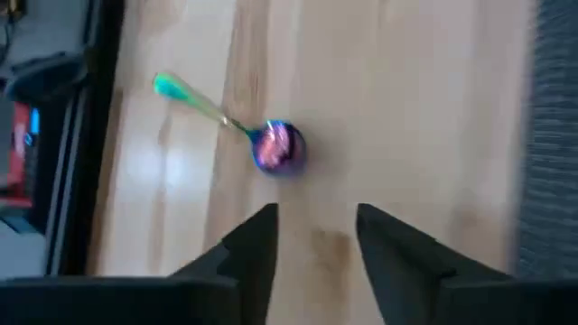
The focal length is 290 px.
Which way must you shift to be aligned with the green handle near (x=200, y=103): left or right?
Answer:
left
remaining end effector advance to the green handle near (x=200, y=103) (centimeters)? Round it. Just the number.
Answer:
10
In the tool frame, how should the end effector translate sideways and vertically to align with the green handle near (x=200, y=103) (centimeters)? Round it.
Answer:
left by 7 / up by 3
